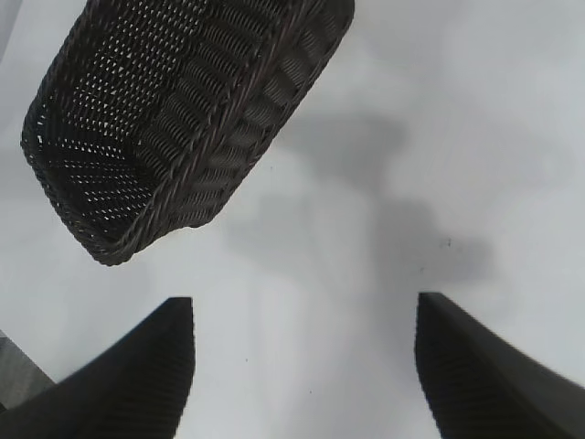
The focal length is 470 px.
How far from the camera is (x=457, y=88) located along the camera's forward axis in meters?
0.319

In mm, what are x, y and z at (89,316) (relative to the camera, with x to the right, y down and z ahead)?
(-194, 101, 444)

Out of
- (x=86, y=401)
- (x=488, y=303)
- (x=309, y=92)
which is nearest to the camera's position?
(x=86, y=401)

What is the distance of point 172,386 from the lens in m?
0.104

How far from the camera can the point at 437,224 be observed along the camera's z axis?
307 mm

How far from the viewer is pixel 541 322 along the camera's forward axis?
0.877 ft

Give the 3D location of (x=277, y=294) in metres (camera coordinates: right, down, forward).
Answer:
(-0.014, 0.064, 0.352)

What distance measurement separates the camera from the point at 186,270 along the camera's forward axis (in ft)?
1.312

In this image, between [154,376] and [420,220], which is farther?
[420,220]

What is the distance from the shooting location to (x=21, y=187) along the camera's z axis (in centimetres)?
54.0

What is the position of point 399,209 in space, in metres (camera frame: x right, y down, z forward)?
(0.071, 0.000, 0.321)

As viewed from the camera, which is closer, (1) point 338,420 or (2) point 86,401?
(2) point 86,401

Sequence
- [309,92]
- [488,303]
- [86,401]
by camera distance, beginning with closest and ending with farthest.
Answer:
[86,401] < [488,303] < [309,92]

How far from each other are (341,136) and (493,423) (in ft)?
0.948

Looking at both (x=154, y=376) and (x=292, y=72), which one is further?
(x=292, y=72)

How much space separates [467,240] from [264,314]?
0.156m

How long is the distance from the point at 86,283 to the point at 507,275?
373 millimetres

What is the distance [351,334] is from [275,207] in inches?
4.48

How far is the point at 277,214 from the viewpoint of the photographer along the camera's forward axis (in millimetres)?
367

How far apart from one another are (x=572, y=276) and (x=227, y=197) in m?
0.244

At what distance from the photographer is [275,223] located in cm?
36.6

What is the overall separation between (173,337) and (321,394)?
24.2 centimetres

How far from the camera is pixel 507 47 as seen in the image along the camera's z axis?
30.8cm
